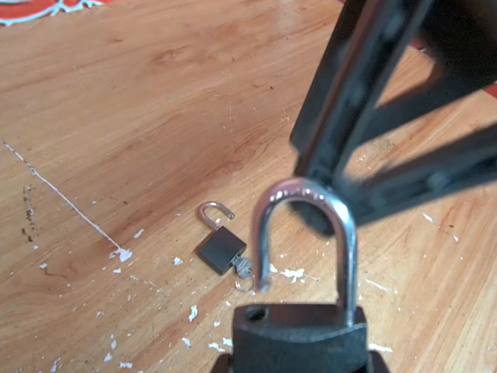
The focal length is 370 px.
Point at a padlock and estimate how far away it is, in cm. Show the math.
Position in the image: (299, 346)
Opposite edges: (235, 311), (362, 309)
Span in pixels = √((362 − 235)² + (311 − 309)²) = 127 px
Physical span ≈ 3.1 cm
Depth = focal length × physical span ÷ span in pixels = 370 × 3.1 ÷ 127 = 9.0 cm
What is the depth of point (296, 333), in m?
0.084
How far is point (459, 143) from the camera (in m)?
0.085
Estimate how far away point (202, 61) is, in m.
0.501
